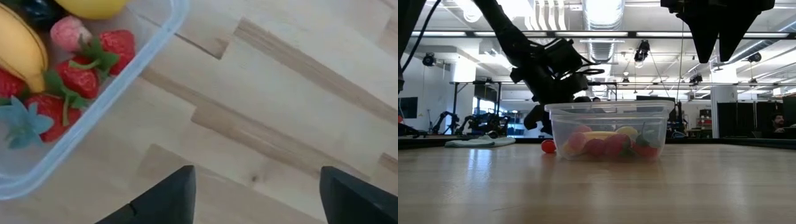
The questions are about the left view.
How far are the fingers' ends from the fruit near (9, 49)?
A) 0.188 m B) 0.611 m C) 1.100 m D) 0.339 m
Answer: A) 0.188 m
